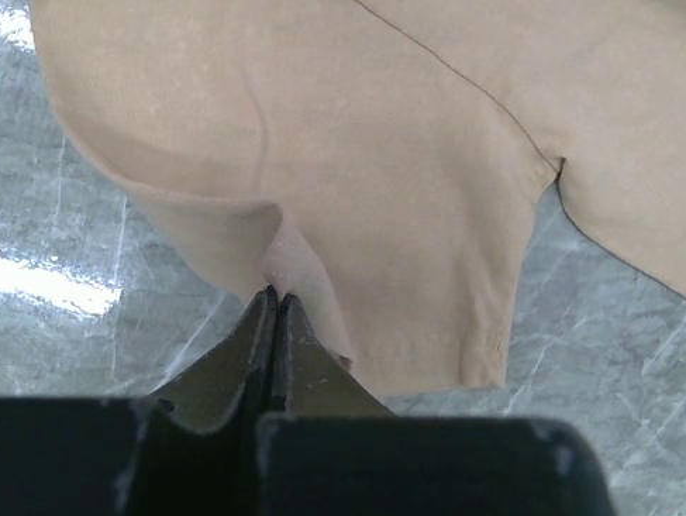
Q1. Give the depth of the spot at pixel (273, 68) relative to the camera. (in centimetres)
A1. The camera is 19.8 cm from the spot at pixel (273, 68).

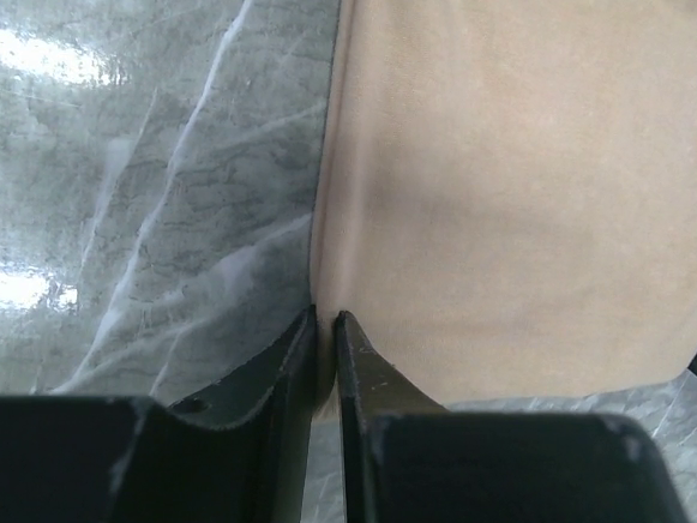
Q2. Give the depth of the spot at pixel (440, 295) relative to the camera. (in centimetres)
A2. The camera is 16.9 cm from the spot at pixel (440, 295).

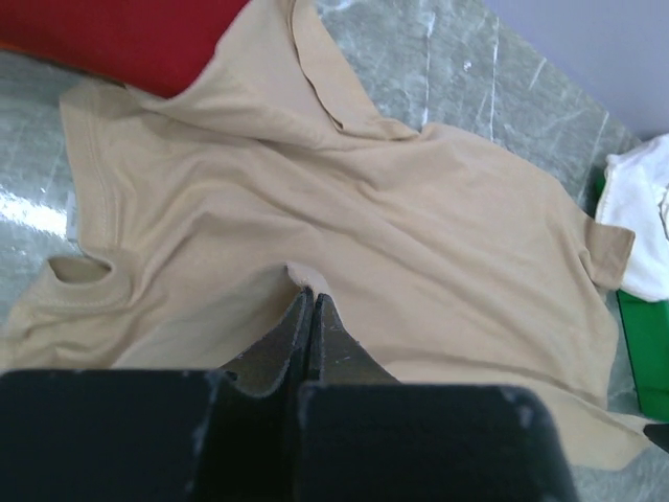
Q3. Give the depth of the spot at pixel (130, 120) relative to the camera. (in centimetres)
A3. The camera is 28.4 cm from the spot at pixel (130, 120).

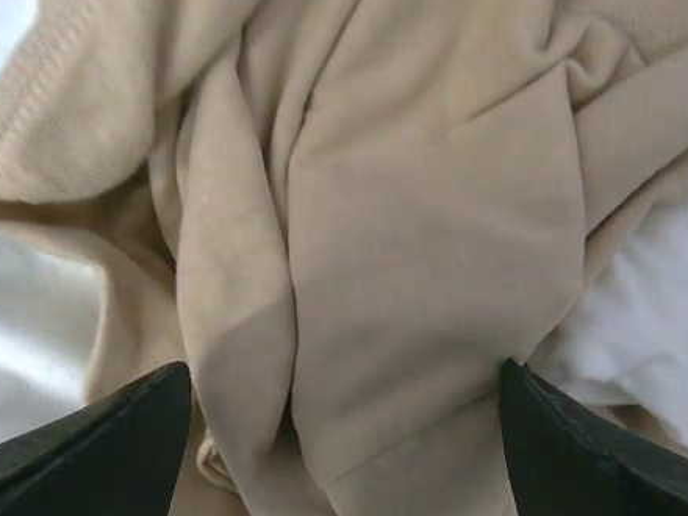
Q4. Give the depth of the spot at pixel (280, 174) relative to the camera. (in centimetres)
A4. The camera is 15.2 cm from the spot at pixel (280, 174).

